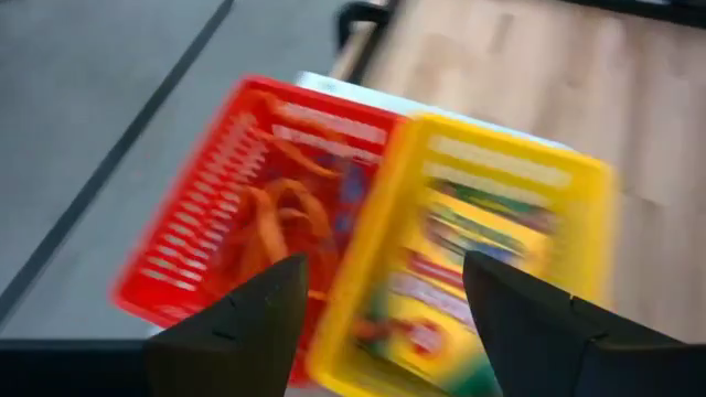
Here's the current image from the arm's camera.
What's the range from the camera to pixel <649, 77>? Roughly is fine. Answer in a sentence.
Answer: Pixel <649, 77> lies at roughly 44 cm from the camera.
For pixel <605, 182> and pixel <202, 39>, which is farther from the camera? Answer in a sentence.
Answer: Between pixel <202, 39> and pixel <605, 182>, the one that lies farther from the camera is pixel <202, 39>.
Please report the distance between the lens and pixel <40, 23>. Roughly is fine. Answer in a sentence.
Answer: The camera sees pixel <40, 23> at a depth of 186 cm.
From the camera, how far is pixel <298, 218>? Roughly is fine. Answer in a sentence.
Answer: The camera's distance to pixel <298, 218> comes out to 23 cm.
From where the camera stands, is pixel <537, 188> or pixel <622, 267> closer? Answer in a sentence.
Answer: Of pixel <537, 188> and pixel <622, 267>, the one in front from the camera's view is pixel <537, 188>.
